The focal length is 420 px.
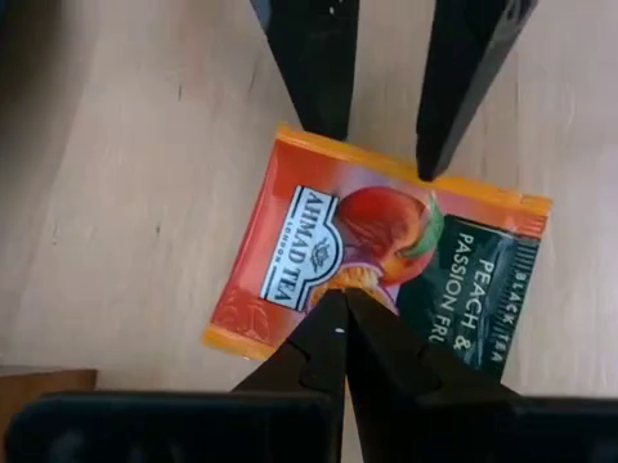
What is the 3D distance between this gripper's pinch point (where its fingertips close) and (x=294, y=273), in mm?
13

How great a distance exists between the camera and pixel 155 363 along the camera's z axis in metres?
0.11

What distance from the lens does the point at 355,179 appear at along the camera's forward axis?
11.8cm

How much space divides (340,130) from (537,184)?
2.35 inches

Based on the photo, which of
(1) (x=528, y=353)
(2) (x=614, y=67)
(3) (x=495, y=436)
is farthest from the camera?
(2) (x=614, y=67)

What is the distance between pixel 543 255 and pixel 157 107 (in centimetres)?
12.5

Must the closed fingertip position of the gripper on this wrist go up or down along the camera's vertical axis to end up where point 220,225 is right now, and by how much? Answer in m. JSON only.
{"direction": "up", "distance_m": 0.022}

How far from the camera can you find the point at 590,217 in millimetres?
121

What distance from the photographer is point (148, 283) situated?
0.12 meters

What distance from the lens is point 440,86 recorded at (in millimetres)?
94

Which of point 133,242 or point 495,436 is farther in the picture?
point 133,242

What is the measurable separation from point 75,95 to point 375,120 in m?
0.10

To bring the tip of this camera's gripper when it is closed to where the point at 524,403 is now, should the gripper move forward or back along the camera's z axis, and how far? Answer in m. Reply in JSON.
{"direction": "back", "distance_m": 0.073}

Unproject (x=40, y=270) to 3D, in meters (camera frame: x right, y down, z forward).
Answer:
(-0.080, 0.012, 0.120)

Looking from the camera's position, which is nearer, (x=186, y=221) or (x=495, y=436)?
(x=495, y=436)

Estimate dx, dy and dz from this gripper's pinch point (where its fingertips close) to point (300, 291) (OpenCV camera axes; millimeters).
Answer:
(-8, -4, 2)

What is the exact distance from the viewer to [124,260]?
0.12 meters

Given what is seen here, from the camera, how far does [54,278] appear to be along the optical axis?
0.12 m

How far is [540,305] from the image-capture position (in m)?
0.12

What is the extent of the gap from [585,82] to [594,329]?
0.08 m

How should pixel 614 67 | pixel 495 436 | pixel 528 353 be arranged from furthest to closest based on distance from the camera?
pixel 614 67 > pixel 528 353 > pixel 495 436

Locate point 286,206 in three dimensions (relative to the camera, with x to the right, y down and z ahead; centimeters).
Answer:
(-0.6, -0.7, 11.8)

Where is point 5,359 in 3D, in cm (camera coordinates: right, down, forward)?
(-8.6, 3.6, 11.3)

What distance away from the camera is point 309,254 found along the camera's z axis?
4.47 inches

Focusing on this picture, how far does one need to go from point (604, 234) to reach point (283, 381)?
107 millimetres

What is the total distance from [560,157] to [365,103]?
0.06 m
